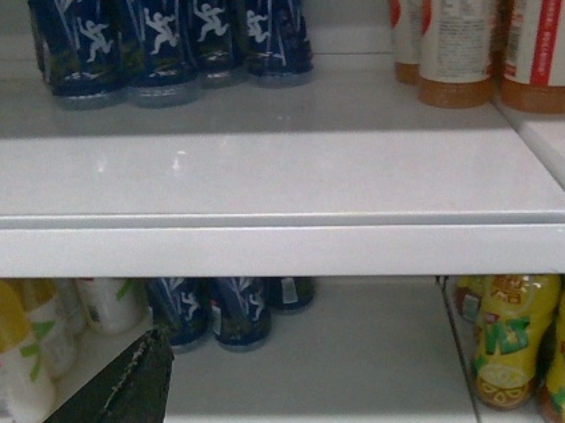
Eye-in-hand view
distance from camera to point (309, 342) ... 64cm.
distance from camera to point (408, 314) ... 67cm.
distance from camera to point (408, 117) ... 44cm.
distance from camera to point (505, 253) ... 29cm.
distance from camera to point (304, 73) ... 55cm.
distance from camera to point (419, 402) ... 54cm.
